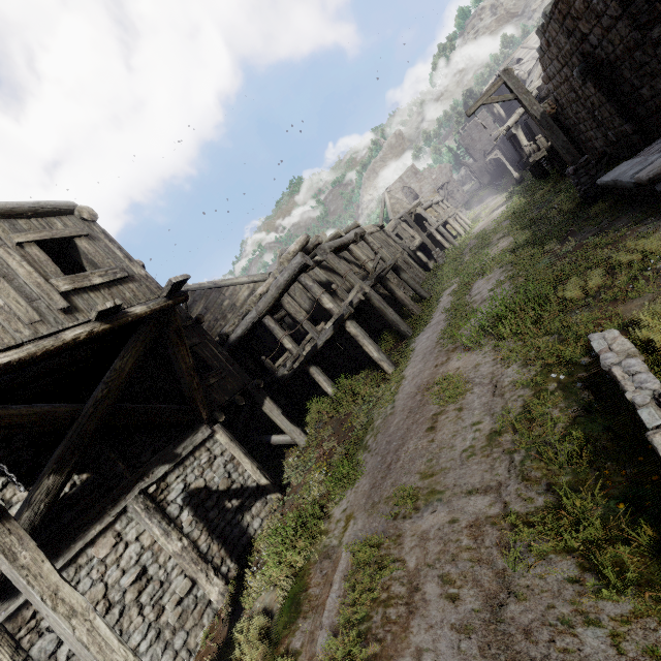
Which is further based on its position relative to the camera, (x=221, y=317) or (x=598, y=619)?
(x=221, y=317)

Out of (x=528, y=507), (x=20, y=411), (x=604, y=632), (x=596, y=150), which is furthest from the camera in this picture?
(x=596, y=150)

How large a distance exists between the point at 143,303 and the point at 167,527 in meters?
4.65

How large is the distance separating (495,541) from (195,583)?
6227mm

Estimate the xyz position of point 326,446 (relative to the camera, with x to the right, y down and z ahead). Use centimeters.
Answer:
(-10, 333, 946)

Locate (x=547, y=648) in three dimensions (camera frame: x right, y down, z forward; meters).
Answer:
(1.57, 2.29, 2.39)

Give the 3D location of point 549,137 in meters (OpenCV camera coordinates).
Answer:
(6.69, -5.87, 10.08)

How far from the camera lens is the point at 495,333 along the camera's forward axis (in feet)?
21.4

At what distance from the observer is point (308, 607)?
455cm

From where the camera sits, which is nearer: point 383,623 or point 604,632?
point 604,632

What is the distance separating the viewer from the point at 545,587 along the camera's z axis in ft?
8.86

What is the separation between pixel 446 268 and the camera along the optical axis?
18.9 meters

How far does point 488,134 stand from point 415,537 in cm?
7674

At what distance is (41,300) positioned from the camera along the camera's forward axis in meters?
5.77

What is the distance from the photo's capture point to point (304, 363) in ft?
39.1

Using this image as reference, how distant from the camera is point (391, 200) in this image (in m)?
34.7

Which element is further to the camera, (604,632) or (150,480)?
(150,480)

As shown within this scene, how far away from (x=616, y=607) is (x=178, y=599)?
7020 millimetres

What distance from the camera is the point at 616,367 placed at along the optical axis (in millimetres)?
2896

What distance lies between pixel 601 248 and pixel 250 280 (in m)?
12.1

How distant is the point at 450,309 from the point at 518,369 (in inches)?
209

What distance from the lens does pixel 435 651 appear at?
9.63ft

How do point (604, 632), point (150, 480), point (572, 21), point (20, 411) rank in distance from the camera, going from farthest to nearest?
point (572, 21)
point (150, 480)
point (20, 411)
point (604, 632)
